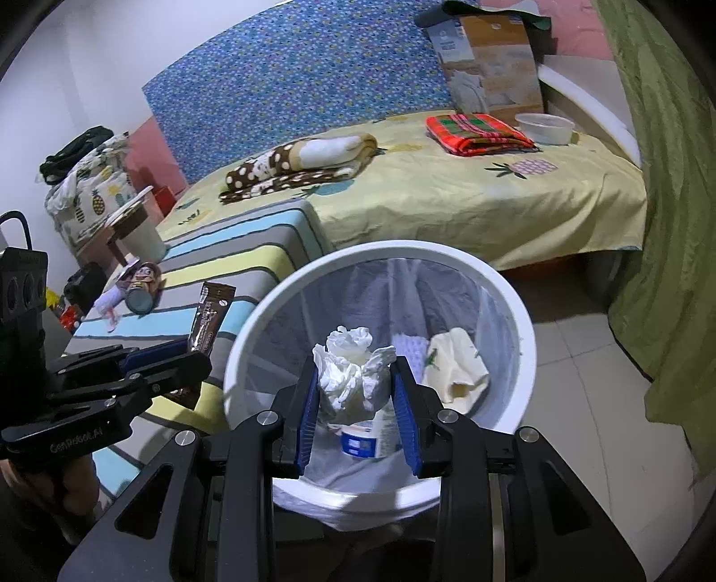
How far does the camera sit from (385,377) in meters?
0.106

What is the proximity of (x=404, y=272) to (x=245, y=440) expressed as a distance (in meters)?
0.239

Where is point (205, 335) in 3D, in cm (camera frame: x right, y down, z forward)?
(-9.5, 2.5, 16.1)

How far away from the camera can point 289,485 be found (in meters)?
0.129

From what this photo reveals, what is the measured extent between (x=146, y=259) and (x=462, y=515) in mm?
627

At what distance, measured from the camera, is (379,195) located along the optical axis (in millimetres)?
547

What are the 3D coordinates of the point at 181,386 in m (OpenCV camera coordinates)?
(-0.093, 0.049, 0.125)

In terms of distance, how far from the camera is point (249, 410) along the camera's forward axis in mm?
189

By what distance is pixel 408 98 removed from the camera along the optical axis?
1101 millimetres

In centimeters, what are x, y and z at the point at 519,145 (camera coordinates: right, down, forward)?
(46.9, -42.1, 57.3)

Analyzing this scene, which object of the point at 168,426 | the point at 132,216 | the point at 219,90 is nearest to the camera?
the point at 168,426

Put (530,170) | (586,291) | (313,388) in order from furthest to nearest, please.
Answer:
1. (586,291)
2. (530,170)
3. (313,388)

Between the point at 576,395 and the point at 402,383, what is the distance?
2.397 feet

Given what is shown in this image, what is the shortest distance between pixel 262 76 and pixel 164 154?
800 mm

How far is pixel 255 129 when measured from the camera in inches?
48.78

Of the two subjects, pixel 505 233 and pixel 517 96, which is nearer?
pixel 505 233

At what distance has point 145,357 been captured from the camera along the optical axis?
0.141 metres

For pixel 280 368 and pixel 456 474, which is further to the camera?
pixel 280 368

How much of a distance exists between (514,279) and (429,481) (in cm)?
89.6

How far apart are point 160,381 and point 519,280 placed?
98.7 centimetres

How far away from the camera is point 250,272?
32.0 cm

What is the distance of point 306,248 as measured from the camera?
423mm

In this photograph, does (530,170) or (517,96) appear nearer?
(530,170)
